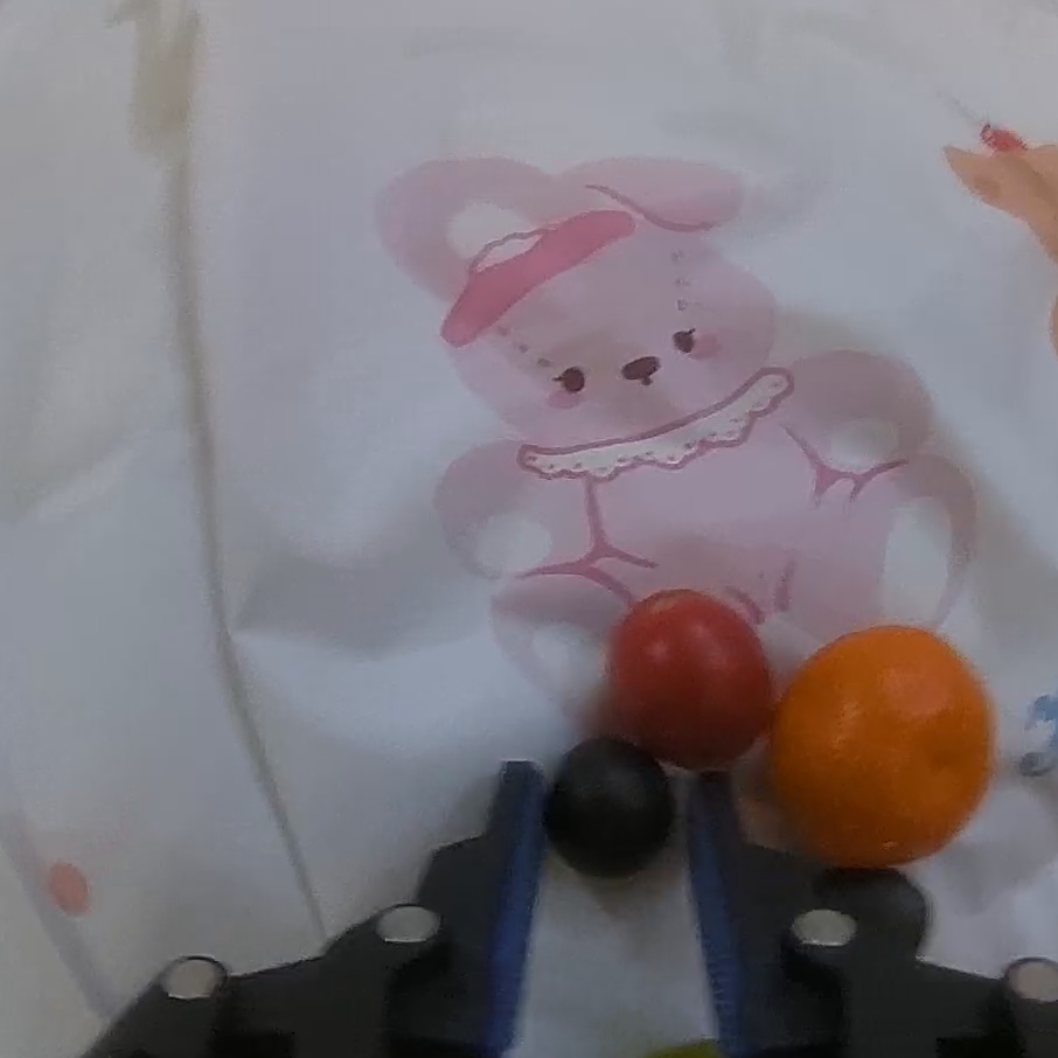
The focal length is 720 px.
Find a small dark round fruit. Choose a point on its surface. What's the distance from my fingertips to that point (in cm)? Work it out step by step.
Where the fingertips would meet: pixel (611, 796), depth: about 13.1 cm
Small dark round fruit: pixel (611, 823), depth: about 11.9 cm
Forward = object depth - fingertip depth = 11.9 - 13.1 = -1.2 cm
Right of the fingertips: about 0.0 cm
Down from the fingertips: about 0.2 cm
Total distance = sqrt(forward^2 + right^2 + down^2) = sqrt((-1.2)^2 + 0.0^2 + 0.2^2) = 1.2 cm
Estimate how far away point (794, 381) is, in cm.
15.3
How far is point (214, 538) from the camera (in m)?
0.12
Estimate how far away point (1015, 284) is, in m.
0.17
